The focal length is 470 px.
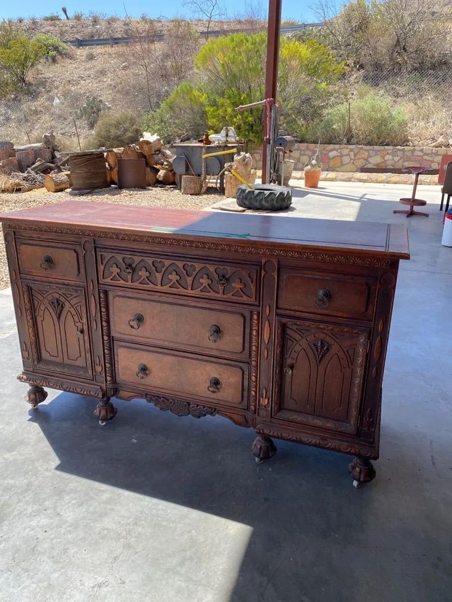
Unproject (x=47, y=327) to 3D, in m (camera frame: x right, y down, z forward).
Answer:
(-0.87, 0.13, 2.28)

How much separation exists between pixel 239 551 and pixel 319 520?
0.34 meters

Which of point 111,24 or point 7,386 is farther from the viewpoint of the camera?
point 111,24

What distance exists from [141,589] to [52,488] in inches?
24.7

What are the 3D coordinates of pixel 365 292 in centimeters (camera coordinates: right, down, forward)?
(50, -3, 169)

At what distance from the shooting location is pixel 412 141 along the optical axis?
1274 cm

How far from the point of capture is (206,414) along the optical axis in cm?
209

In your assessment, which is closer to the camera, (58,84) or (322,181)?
(322,181)

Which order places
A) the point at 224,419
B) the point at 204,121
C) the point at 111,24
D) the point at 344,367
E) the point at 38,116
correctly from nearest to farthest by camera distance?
the point at 344,367, the point at 224,419, the point at 204,121, the point at 38,116, the point at 111,24

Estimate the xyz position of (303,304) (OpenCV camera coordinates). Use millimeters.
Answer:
(296, 12, 1800)

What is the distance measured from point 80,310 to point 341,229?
4.01 feet

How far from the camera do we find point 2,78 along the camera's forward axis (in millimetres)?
22234

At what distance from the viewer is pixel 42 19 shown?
32.1m

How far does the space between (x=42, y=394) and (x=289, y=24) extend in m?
24.9

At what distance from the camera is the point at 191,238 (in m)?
1.81

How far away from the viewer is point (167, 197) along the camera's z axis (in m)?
8.77

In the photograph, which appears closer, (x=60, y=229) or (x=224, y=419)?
(x=60, y=229)

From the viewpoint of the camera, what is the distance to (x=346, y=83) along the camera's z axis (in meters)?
16.4

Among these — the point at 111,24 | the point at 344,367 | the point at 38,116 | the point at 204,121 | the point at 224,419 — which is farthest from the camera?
the point at 111,24

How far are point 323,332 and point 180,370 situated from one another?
2.20 ft

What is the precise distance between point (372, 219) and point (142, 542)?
6313mm

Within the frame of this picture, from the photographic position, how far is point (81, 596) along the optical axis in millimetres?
1435

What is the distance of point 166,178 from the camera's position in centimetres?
1021
